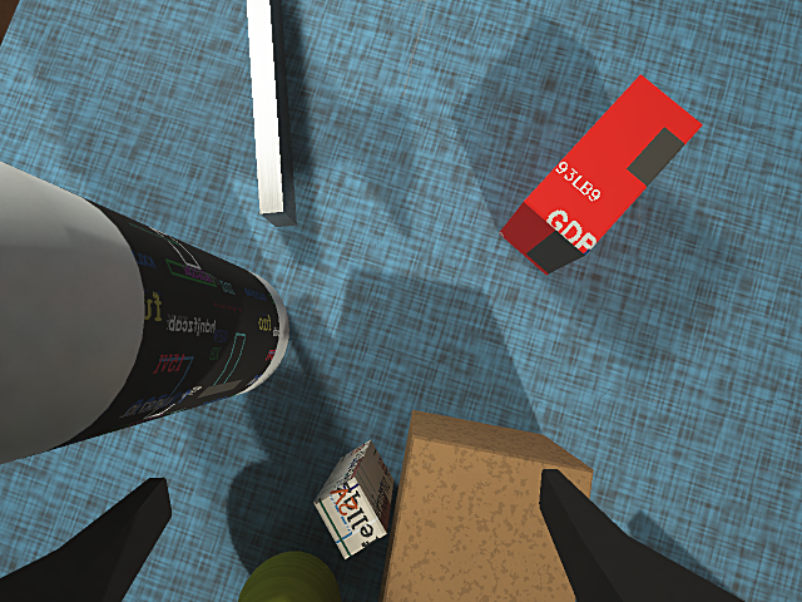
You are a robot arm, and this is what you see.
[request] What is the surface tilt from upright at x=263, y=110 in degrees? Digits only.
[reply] 90
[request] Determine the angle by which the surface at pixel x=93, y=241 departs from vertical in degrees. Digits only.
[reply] 0
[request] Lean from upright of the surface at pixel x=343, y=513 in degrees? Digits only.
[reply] 90
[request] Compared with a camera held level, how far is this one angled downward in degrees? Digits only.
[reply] 85
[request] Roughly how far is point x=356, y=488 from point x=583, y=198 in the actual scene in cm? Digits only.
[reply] 12.0
